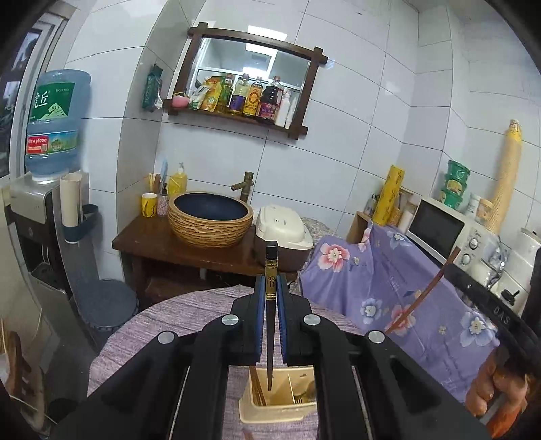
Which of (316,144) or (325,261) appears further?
(316,144)

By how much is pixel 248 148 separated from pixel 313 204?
0.503 metres

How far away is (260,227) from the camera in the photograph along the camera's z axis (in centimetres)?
76.2

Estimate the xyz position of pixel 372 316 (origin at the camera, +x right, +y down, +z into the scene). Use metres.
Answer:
(0.502, 0.440, 0.872)

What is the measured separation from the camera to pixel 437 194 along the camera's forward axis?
2.747 ft

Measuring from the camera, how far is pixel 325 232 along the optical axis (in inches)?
41.64

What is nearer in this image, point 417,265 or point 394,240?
point 417,265

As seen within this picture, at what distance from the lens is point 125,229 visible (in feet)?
2.476

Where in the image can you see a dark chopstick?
[271,325]

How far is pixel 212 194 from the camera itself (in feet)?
3.344

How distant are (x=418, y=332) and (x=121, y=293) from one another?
1280 millimetres

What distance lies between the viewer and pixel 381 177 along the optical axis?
1213 mm

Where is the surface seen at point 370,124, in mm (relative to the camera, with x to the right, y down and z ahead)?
(608, -628, 1056)

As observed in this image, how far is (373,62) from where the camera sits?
2.859 ft

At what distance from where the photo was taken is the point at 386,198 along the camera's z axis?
104.1 cm

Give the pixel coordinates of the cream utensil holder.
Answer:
(281,415)

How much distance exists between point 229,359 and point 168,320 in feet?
1.634

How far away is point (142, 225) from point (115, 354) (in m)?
0.658

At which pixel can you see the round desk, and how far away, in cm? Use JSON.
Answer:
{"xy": [169, 325], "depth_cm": 43.6}

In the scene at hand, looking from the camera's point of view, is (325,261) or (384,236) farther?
(384,236)
